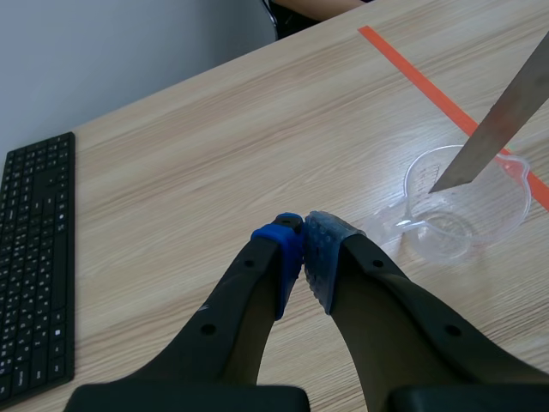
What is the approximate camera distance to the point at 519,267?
1.030 feet

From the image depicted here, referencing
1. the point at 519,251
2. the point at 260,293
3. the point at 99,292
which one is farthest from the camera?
the point at 99,292

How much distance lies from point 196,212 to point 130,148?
0.189 meters

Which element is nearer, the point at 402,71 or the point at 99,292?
the point at 99,292

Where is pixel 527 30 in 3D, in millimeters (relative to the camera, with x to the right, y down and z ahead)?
(360, -261, 479)

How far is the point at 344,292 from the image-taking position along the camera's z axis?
104mm

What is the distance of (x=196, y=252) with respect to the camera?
1.314 feet

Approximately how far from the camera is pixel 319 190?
41.0cm

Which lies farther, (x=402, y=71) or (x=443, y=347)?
(x=402, y=71)

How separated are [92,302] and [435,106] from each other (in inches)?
19.45

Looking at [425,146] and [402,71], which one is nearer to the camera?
[425,146]

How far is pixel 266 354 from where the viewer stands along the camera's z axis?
322mm

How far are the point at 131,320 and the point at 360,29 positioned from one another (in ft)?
1.836

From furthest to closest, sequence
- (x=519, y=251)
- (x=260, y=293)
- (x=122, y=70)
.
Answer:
(x=122, y=70)
(x=519, y=251)
(x=260, y=293)

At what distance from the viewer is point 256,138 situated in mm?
479

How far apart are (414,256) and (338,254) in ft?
0.881

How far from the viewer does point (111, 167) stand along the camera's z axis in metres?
0.514

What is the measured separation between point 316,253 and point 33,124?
69.0 cm

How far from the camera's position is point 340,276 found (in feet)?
0.348

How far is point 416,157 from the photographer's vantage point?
40.5 cm

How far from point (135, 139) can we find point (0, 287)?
0.270 m

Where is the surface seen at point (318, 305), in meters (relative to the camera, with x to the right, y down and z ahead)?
(0.041, 0.092, 0.336)

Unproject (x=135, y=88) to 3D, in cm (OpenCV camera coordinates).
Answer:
(-33.7, -29.3, 79.4)
